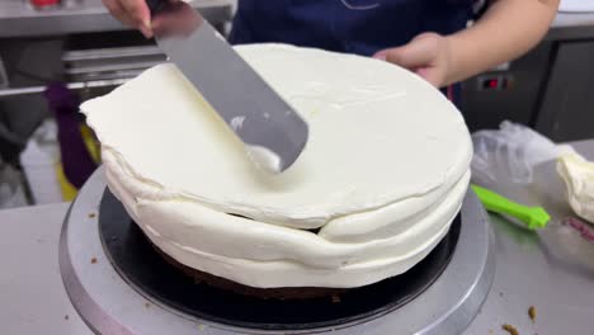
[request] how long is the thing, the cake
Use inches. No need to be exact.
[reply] It comes to about 9 inches.
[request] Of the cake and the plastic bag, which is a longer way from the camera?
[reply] The plastic bag, it's more distant.
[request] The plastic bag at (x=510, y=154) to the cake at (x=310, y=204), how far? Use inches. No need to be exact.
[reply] 10 inches or so.
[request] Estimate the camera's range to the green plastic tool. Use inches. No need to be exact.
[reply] Somewhere near 25 inches.
